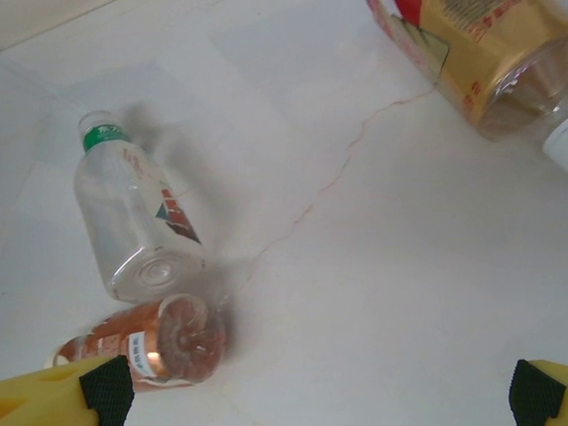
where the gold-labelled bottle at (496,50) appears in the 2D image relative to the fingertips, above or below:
Above.
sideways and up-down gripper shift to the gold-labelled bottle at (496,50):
Right: 8cm, up: 7cm.
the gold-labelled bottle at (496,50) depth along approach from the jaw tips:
13cm.
